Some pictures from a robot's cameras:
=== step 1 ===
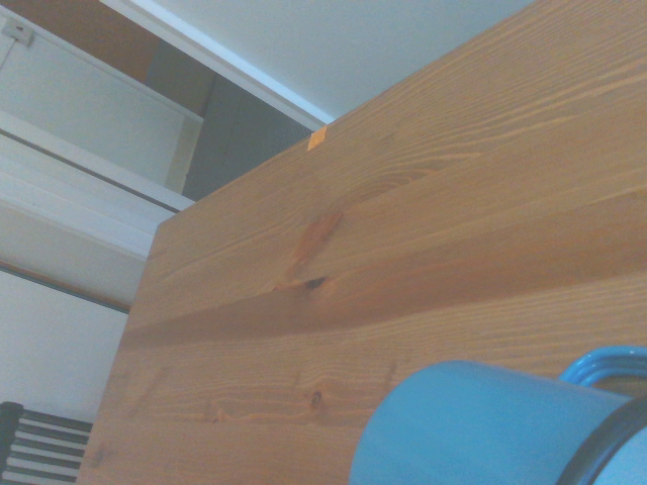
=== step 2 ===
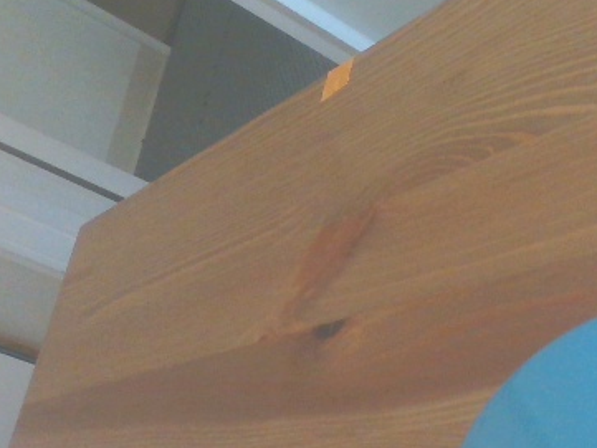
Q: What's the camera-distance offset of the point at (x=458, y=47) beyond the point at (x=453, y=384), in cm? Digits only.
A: 7.6
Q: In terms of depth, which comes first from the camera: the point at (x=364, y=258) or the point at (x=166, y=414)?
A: point at (x=364, y=258)
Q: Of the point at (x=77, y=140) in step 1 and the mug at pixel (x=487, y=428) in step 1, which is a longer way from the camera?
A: point at (x=77, y=140) in step 1
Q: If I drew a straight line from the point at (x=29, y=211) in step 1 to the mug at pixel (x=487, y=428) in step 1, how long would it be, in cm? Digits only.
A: 191.2
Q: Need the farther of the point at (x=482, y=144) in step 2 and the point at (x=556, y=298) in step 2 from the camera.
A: point at (x=482, y=144) in step 2
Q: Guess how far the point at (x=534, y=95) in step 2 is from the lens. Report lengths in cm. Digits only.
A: 32.1
